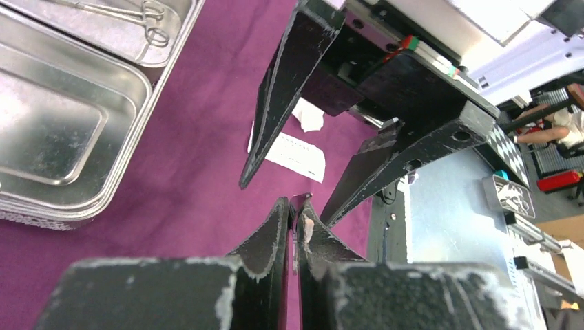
- How far is the point at (516, 247) from where the picture was taken?
(A) 50.0 centimetres
(B) 105.9 centimetres
(C) 154.2 centimetres
(D) 72.8 centimetres
- D
- Which is closer: the point at (339, 65), the point at (29, 56)?
(A) the point at (339, 65)
(B) the point at (29, 56)
- A
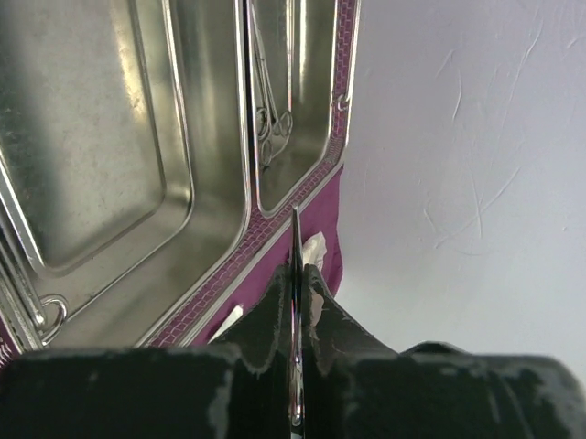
- How far is the point at (463, 223) from where the picture was taken?
(A) 96.2 centimetres
(B) 67.6 centimetres
(C) 136.9 centimetres
- B
- Which is closer: the point at (113, 18), the point at (467, 184)?
(A) the point at (113, 18)
(B) the point at (467, 184)
- A
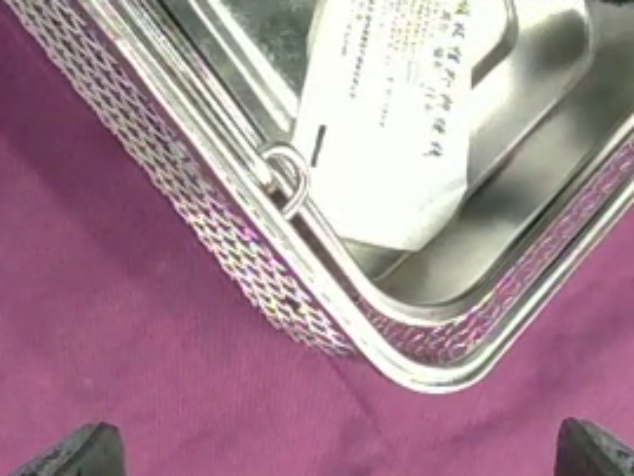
- How far is the point at (10, 41) from where the picture was taken?
(A) 87.6 centimetres
(B) 27.2 centimetres
(C) 48.8 centimetres
- B
- Which is closer: the point at (15, 93), the point at (307, 258)?
(A) the point at (307, 258)
(B) the point at (15, 93)
- A
